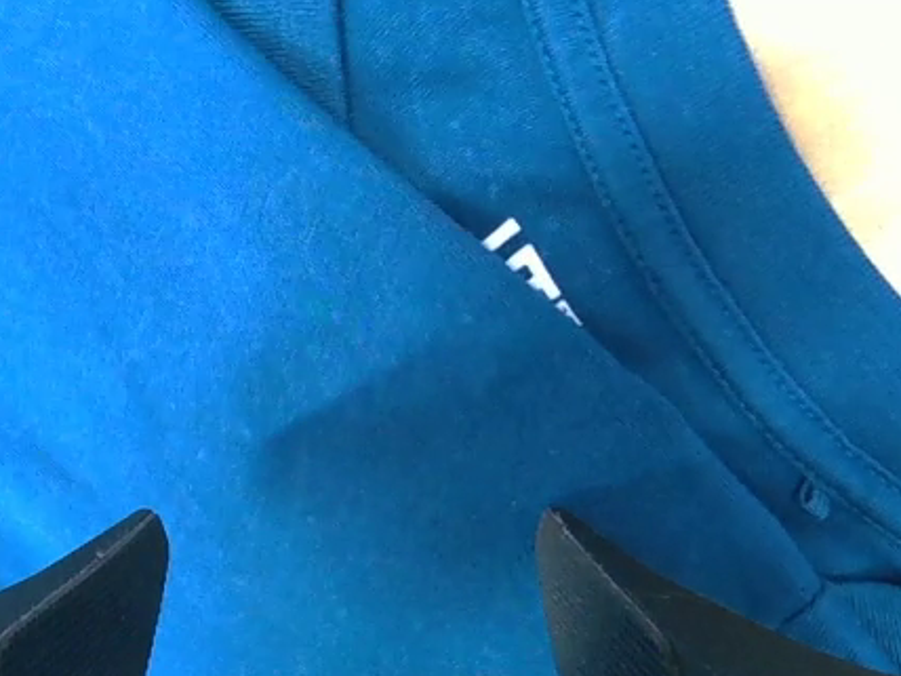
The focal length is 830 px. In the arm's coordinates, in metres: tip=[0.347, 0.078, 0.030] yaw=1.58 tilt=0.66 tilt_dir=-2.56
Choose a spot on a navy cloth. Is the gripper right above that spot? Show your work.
Navy cloth: at (344, 243)
Where the gripper would land: (366, 510)
Gap right in the picture ≈ -0.004 m
Gap up in the picture ≈ 0.050 m
Picture right, in the arm's axes = (cos(yaw), sin(yaw)) = (cos(1.58), sin(1.58)) = (-0.009, 1.000)
Picture up, in the arm's axes = (-sin(yaw), cos(yaw)) = (-1.000, -0.009)
Move = gap right × picture right + gap up × picture up = -0.004 × (-0.009, 1.000) + 0.050 × (-1.000, -0.009) = (-0.050, -0.004) m
Target = tip + move = (0.347, 0.078) + (-0.050, -0.004) = (0.297, 0.074) m
Length of the move = √((-0.050)² + (-0.004)²) = 0.050 m
Lined up (within 0.02 m)? 0.050 ≥ 0.02, so no
